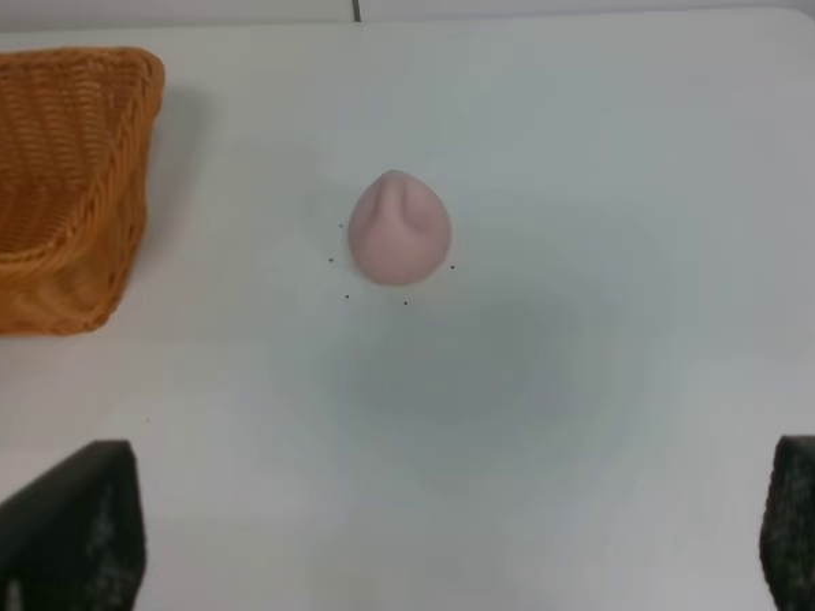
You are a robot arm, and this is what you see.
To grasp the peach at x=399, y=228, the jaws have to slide left.
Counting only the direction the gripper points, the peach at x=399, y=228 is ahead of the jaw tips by 36.0 centimeters.
